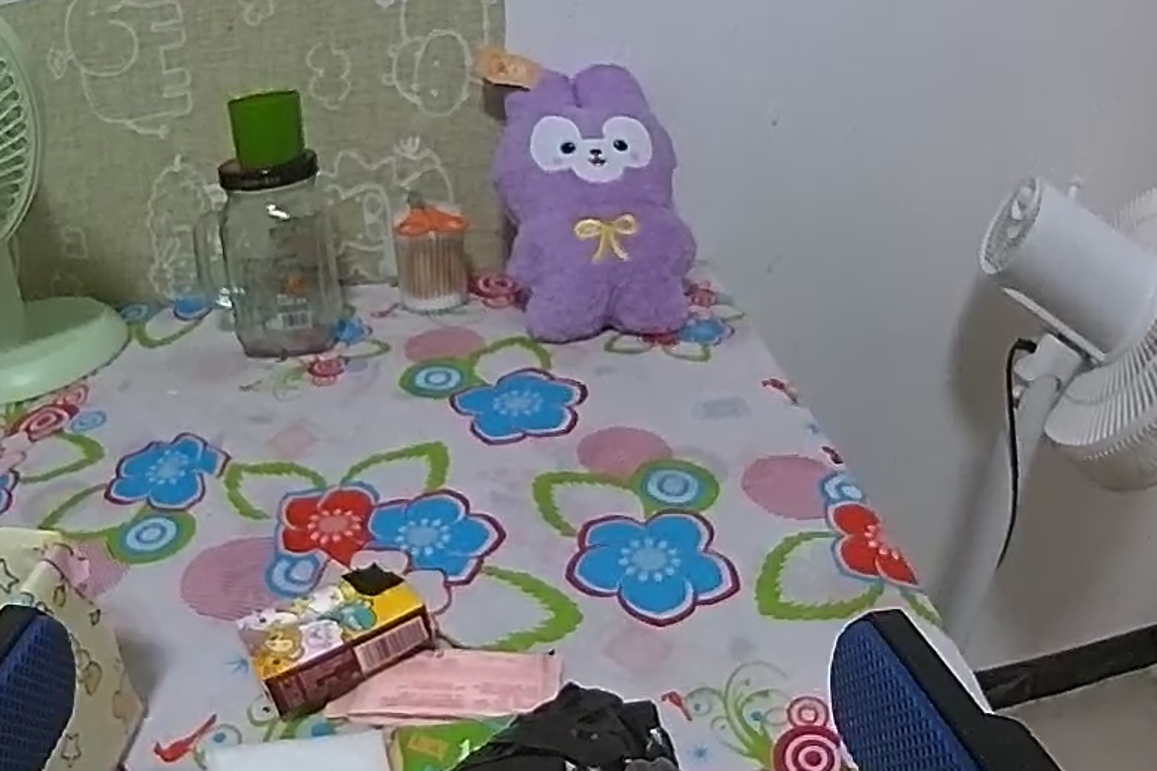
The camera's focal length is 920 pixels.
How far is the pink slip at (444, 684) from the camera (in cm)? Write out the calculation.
Real size: about 8.8 cm
Opposite edges: (345, 694), (562, 674)
Size in pixels = sqrt((562 - 345)^2 + (694 - 674)^2) = 218 px
Distance = focal length * real size / size in pixels = 920 * 8.8 / 218 = 37.1 cm
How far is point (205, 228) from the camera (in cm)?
77.0
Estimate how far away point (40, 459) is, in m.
0.551
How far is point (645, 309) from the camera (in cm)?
63.6
